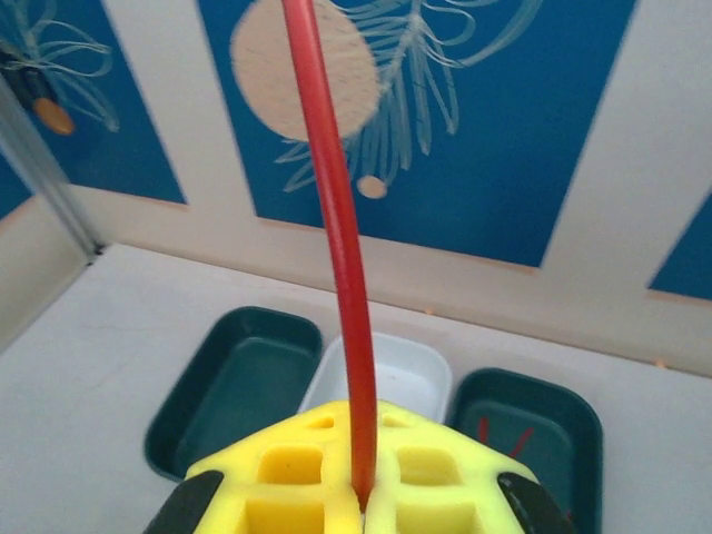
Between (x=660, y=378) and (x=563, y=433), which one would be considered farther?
(x=660, y=378)

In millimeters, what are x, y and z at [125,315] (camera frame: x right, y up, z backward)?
(-377, -80, -717)

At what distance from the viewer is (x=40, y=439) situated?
578 mm

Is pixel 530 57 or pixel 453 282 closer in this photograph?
pixel 530 57

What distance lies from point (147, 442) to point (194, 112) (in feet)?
1.34

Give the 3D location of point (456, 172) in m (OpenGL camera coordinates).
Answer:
(0.119, 0.109, -0.506)

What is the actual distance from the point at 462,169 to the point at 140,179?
0.51m

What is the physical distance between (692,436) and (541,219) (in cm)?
33.0

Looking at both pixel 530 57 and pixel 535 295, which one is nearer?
pixel 530 57

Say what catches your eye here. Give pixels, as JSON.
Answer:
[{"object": "red wire", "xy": [334, 245]}]

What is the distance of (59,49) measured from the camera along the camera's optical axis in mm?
559

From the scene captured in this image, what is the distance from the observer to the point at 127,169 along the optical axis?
27.05 inches

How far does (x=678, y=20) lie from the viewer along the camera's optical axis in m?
0.34

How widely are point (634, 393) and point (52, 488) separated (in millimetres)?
754

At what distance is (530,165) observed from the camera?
0.47 m

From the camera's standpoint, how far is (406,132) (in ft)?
1.60

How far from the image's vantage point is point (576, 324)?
0.61 m

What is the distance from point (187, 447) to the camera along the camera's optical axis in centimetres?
55.8
